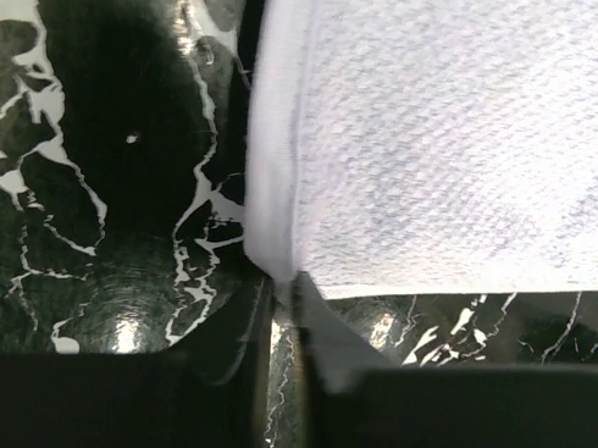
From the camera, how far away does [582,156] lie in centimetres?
17.6

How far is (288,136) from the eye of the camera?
128 mm

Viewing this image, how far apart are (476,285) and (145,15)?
15.4 centimetres

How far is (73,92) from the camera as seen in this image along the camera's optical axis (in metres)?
0.10

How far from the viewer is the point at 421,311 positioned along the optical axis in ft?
0.64

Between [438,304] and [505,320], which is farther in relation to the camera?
[505,320]

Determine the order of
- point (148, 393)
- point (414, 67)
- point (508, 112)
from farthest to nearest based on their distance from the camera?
point (508, 112)
point (414, 67)
point (148, 393)

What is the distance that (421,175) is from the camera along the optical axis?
0.501 ft

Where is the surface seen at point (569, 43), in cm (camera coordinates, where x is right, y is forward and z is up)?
(8.4, 14.9, 5.6)

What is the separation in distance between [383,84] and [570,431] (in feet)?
0.37

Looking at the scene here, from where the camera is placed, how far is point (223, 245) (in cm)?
14.0

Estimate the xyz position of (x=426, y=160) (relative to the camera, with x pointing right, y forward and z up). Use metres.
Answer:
(0.040, 0.151, 0.020)

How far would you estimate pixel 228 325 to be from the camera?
96mm

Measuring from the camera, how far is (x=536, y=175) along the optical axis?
0.17 metres

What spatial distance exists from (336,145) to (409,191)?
3.3 centimetres

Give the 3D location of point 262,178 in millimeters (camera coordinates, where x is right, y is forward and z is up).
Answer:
(-10, 131, 12)

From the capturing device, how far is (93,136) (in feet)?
0.36

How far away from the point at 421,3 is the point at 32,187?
0.11 m

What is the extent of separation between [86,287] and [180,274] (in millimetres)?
26

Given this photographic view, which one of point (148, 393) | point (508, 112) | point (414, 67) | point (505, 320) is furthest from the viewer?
point (505, 320)

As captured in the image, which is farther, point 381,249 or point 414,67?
point 381,249

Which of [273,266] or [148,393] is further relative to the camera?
[273,266]

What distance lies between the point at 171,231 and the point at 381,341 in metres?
0.10
